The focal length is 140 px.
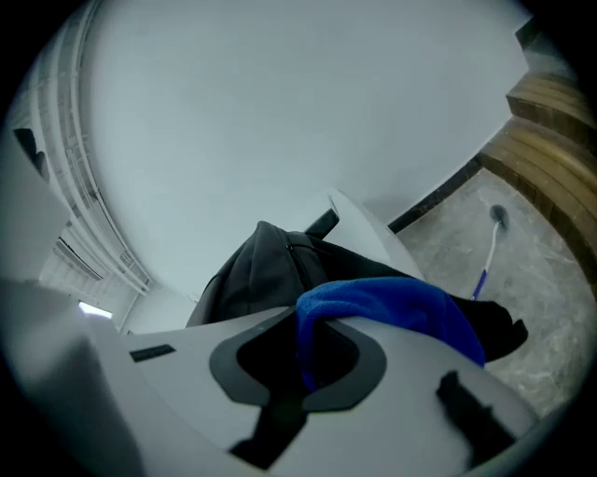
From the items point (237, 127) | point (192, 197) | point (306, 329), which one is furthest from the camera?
point (192, 197)

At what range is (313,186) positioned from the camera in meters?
0.59

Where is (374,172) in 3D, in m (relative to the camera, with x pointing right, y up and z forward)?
(0.299, 0.269, 0.508)

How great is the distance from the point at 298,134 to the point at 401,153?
406 mm

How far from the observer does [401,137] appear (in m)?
0.39

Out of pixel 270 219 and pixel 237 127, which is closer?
pixel 237 127

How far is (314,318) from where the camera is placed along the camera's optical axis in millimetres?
86

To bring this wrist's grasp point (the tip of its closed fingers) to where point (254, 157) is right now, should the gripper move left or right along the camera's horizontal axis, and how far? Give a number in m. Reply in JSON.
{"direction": "left", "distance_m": 0.194}

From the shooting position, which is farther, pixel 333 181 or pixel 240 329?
pixel 333 181

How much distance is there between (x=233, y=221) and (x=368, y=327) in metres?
0.84

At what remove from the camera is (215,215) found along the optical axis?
754 mm

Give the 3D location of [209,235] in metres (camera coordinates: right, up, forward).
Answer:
(-0.634, 0.020, 0.861)

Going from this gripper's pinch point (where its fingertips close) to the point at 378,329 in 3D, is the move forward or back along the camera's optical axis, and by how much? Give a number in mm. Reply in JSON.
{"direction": "back", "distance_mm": 44}

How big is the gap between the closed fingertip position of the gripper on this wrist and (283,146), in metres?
0.56

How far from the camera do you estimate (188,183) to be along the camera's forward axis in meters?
0.63

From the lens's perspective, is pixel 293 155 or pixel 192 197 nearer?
pixel 293 155

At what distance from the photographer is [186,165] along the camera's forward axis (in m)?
0.56

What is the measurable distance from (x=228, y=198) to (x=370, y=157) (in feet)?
2.29

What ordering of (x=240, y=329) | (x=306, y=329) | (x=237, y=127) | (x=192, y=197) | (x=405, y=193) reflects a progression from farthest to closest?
(x=192, y=197) > (x=405, y=193) > (x=237, y=127) > (x=306, y=329) > (x=240, y=329)

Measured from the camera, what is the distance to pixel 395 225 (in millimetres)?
694

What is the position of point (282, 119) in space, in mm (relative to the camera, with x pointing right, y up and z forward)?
(-71, 430, 416)

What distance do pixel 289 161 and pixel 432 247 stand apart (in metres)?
0.77

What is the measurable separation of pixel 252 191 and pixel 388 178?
0.62m

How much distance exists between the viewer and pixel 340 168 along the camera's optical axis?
0.52 meters

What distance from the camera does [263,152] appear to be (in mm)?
508

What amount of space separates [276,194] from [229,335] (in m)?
0.64

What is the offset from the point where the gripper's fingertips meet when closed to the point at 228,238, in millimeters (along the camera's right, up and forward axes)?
(-480, 48, 757)
